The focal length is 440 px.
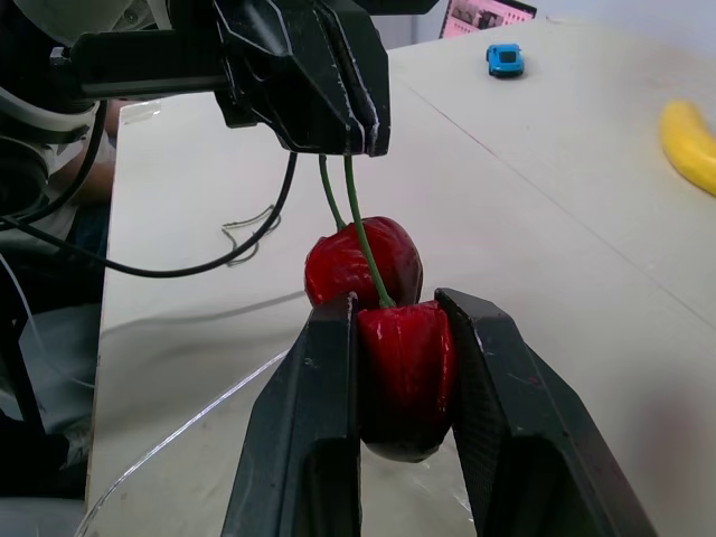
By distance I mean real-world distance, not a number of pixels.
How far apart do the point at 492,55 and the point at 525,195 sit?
0.980 feet

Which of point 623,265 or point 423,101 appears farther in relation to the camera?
point 423,101

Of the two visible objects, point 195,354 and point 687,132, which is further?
point 687,132

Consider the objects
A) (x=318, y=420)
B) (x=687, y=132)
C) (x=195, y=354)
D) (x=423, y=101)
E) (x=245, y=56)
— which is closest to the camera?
(x=318, y=420)

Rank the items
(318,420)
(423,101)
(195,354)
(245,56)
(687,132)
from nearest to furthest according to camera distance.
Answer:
1. (318,420)
2. (245,56)
3. (195,354)
4. (687,132)
5. (423,101)

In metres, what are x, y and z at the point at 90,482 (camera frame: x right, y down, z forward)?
(-0.152, 0.119, 0.245)

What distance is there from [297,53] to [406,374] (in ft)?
0.191

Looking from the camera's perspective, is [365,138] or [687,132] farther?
[687,132]

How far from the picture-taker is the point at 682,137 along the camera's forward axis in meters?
0.404

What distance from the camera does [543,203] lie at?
1.247ft

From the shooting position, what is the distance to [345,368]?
0.221 ft

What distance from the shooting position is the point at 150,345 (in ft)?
1.022

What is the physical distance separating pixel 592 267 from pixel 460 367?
0.288 metres

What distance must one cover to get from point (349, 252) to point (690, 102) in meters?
0.514

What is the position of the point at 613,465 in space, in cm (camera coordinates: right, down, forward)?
(3.3, 2.5, 5.7)

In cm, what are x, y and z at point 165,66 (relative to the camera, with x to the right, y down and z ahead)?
(-5.6, -5.9, 12.5)

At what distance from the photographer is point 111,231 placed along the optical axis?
417mm

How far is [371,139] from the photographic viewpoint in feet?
0.234

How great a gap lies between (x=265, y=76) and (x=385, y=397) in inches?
2.76

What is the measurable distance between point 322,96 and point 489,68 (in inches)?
23.76

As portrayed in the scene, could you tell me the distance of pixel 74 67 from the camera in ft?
0.393

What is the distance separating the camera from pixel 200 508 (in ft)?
0.743

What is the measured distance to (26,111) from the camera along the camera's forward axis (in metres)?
0.208
